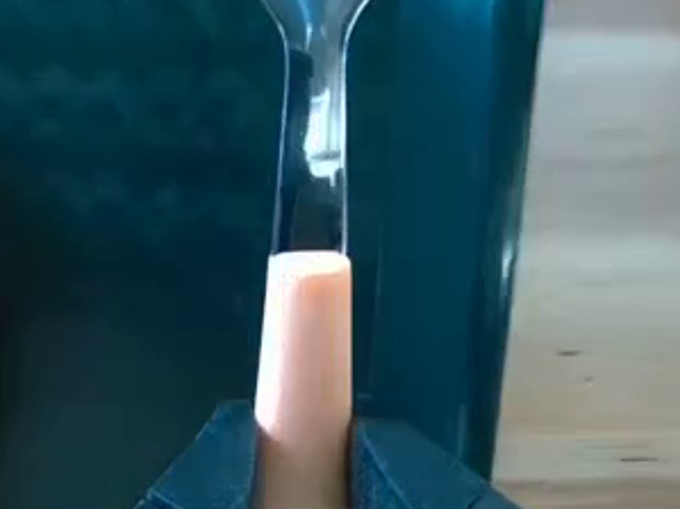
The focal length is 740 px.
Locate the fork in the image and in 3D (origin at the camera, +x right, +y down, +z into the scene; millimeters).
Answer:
(308, 237), at (-4, -2, 96)

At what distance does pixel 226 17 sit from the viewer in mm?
152

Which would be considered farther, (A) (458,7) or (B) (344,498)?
(A) (458,7)

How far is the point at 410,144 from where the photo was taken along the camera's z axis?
0.158 m

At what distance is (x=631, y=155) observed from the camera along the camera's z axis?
17.6cm

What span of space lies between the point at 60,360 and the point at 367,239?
0.072 m

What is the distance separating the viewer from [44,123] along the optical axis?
0.481 ft

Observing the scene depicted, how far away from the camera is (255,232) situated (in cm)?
15.9

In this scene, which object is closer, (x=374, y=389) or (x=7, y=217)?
(x=7, y=217)

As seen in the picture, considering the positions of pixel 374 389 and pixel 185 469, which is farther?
pixel 374 389

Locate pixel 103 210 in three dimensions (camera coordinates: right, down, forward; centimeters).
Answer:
(-5.0, -0.9, 15.2)

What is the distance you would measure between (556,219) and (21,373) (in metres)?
0.124

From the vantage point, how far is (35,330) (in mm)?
152

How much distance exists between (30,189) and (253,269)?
50 millimetres

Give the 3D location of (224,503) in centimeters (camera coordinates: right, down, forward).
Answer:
(-1.1, 2.4, 7.0)

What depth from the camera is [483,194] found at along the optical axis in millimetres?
148

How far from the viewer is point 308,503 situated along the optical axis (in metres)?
0.091

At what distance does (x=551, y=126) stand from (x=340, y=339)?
0.322 feet
